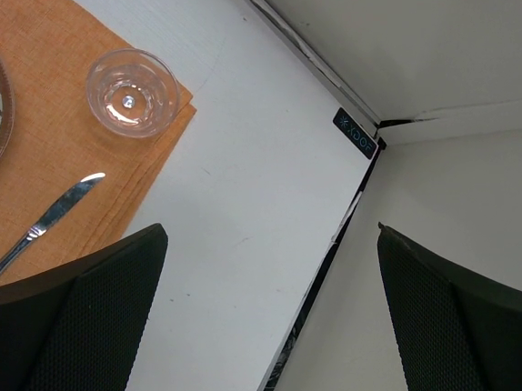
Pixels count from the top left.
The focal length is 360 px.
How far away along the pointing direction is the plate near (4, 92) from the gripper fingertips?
about 20.0 centimeters
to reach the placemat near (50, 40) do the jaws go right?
no
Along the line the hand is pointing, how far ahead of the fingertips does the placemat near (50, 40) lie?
about 27.8 centimeters
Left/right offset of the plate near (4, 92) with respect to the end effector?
left 26.0 centimeters
